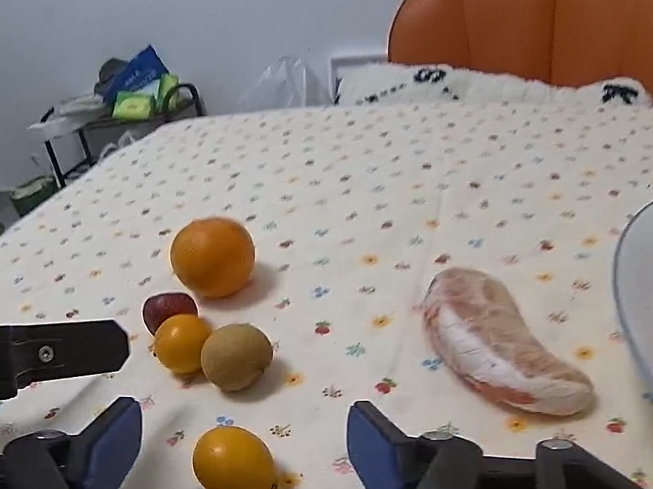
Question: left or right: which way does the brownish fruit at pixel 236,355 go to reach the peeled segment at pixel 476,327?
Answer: Right.

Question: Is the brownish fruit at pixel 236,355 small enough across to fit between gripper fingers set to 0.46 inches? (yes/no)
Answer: No.

